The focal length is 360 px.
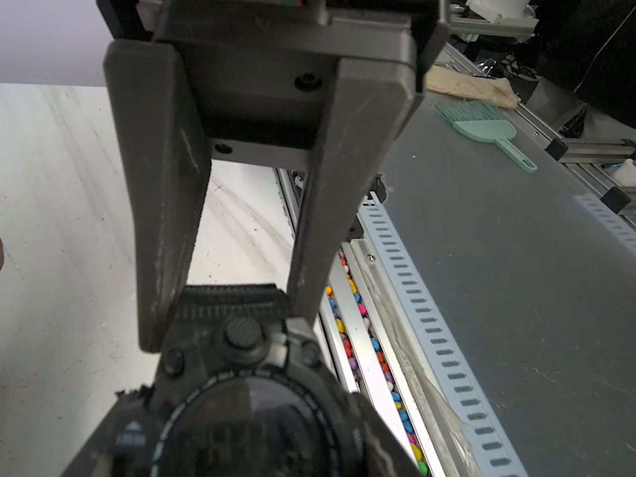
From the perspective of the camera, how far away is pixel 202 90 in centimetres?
10.5

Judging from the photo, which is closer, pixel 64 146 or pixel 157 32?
pixel 157 32

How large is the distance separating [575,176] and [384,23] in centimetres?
73.8

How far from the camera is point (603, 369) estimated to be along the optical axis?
45.1cm

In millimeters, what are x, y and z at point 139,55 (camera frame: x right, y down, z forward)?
(-48, -47, 87)

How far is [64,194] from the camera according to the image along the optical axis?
38.1cm

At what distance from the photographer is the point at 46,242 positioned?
0.337m

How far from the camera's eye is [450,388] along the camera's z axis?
0.382 meters

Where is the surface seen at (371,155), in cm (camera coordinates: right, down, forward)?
(1.3, -2.1, 9.7)

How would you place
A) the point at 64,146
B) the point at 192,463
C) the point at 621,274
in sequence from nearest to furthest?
the point at 192,463 < the point at 64,146 < the point at 621,274

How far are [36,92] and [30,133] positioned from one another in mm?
109

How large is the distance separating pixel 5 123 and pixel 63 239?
0.242 m

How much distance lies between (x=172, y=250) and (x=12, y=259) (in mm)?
342

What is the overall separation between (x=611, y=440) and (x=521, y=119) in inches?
23.58

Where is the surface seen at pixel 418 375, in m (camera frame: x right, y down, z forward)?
(0.090, 0.121, 0.379)

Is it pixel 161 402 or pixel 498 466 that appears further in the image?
pixel 498 466

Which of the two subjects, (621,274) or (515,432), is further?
(621,274)

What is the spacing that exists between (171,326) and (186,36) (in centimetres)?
7.2

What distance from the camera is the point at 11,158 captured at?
1.287 ft

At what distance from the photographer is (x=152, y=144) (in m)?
0.091

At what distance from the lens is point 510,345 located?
0.435 m

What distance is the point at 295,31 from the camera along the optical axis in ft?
0.306

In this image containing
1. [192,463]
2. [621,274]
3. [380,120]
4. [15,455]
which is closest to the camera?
[192,463]
